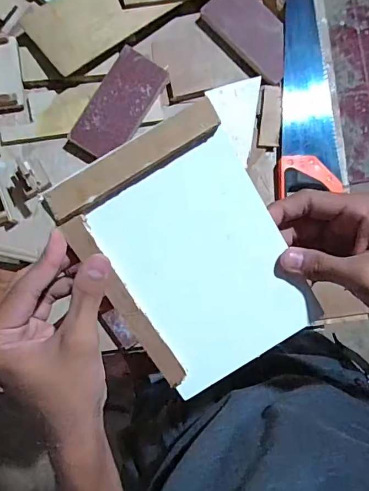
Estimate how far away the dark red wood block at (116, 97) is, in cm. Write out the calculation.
Opposite edges: (149, 59), (83, 161)
Physical span ≈ 21.3 cm
Apparent span = √((149 − 83)² + (161 − 59)²) = 121 px
Focal length ≈ 420 px
Distance from the camera = focal length × physical span / apparent span = 420 × 21.3 / 121 = 73.9 cm
